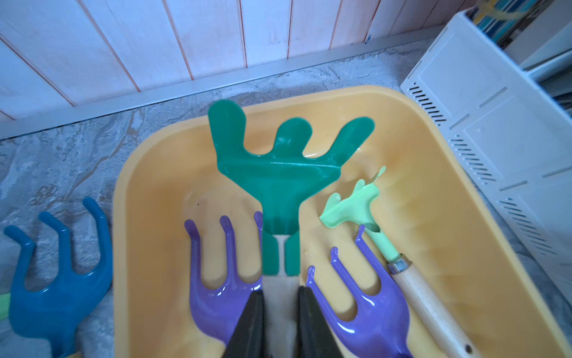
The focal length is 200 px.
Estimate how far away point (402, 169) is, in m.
0.179
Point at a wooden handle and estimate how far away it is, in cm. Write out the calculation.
Position in the image: (450, 336)
Edge pixels: (425, 324), (446, 308)
Size in pixels = √((446 - 425)² + (324 - 308)²) = 26 px
True size ≈ 2.1 cm
Depth = focal length · true size / size in pixels = 200 · 2.1 / 26 = 16.2 cm
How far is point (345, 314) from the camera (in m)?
0.173
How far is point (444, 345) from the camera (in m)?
0.159
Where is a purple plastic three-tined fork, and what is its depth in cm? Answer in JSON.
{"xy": [217, 306], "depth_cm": 16.3}
